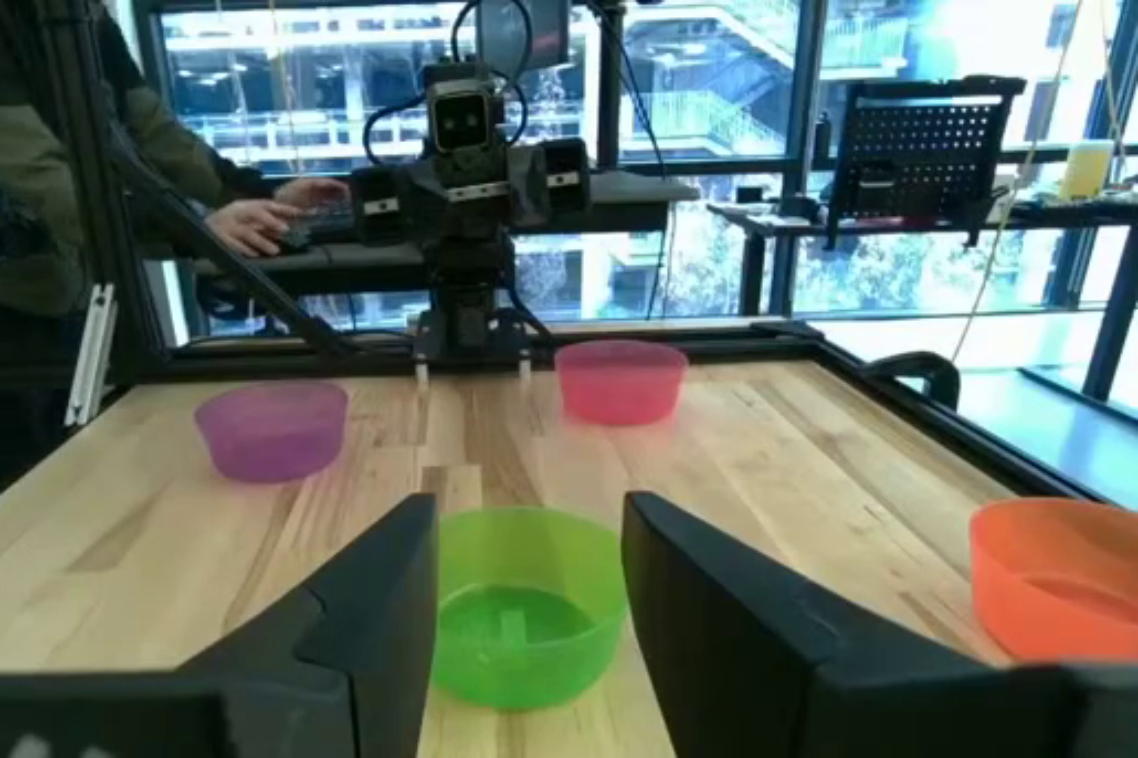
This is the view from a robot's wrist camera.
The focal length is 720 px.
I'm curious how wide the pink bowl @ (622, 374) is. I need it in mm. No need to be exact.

Somewhere near 101 mm.

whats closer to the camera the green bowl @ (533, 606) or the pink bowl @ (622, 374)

the green bowl

